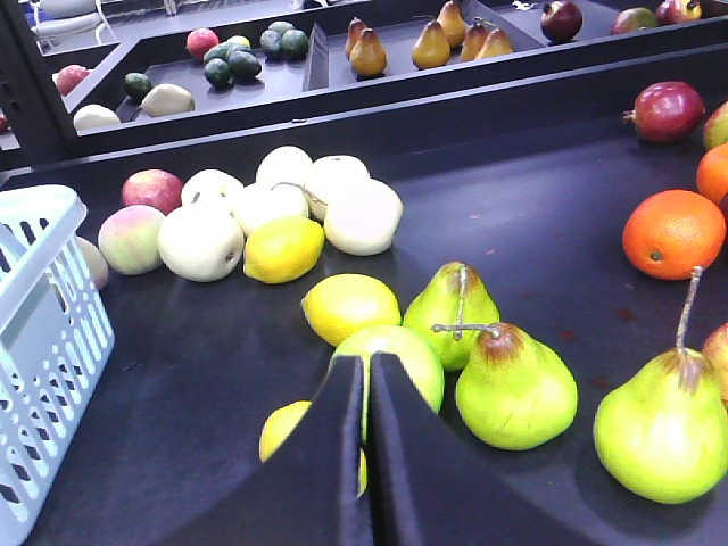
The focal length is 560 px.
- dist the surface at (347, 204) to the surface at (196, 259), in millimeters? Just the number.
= 165
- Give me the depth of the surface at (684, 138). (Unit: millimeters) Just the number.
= 715
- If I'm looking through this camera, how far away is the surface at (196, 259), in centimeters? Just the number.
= 57.6
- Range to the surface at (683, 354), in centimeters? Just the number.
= 32.0
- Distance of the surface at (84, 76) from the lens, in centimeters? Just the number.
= 128.0
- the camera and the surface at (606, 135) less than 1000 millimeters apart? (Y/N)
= Y.
